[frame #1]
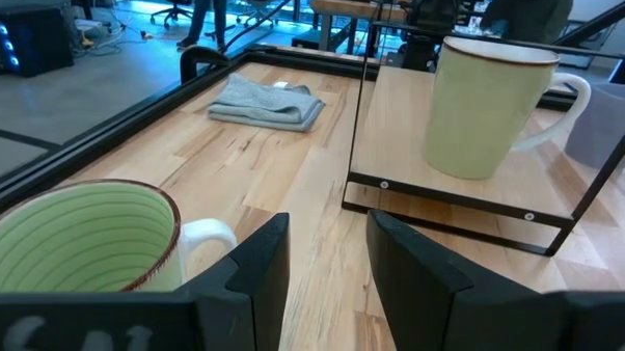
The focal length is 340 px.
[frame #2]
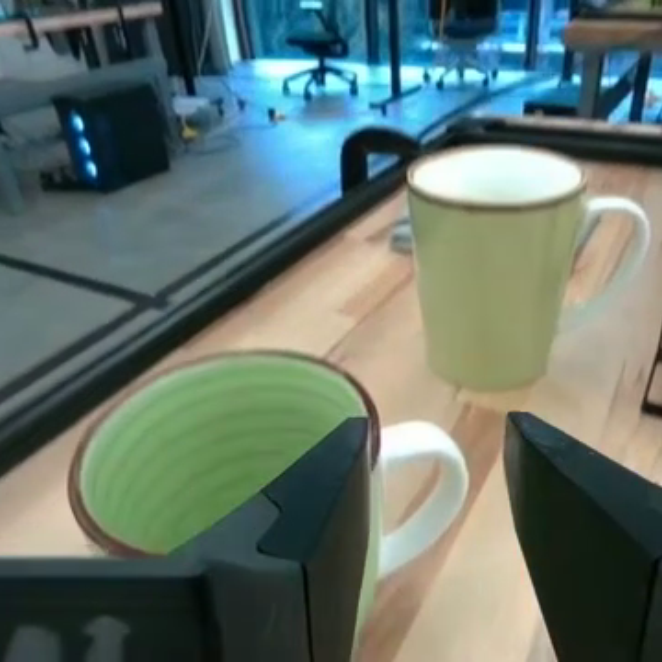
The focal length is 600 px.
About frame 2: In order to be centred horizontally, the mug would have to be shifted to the left.
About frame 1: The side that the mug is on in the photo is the left.
